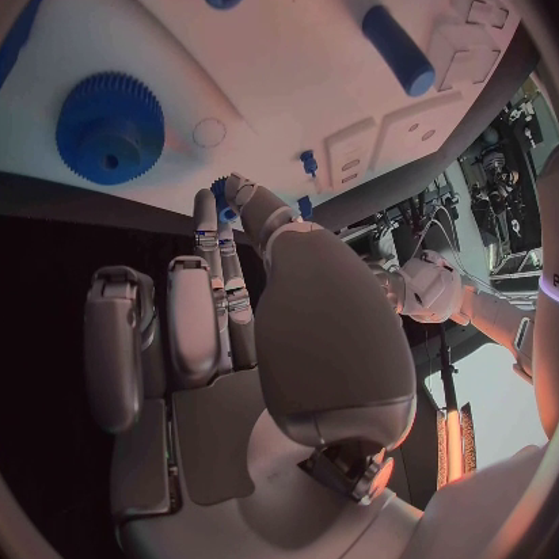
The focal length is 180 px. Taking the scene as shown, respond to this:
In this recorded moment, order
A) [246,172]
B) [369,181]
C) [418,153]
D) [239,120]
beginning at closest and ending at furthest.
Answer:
1. [239,120]
2. [246,172]
3. [418,153]
4. [369,181]

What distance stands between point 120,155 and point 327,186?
255 millimetres

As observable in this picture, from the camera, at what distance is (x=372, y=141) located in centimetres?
16.4

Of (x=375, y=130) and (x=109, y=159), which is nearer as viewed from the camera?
(x=109, y=159)

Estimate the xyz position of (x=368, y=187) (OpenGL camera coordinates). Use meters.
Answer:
(0.179, 0.142, -0.323)

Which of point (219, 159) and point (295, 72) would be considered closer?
point (295, 72)

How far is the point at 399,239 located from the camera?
4.148ft

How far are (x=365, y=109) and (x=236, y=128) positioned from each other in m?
0.11

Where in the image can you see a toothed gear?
(110, 126)

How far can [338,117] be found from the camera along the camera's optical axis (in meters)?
0.12

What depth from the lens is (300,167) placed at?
0.605ft

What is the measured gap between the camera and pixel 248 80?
70 mm

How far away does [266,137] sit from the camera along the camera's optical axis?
125mm

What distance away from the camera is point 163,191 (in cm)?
12.9

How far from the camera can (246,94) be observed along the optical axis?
7.8 centimetres

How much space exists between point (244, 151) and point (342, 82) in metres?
0.09

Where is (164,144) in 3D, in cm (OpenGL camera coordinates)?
(-7.3, 6.9, -9.0)

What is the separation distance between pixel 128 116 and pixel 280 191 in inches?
7.40
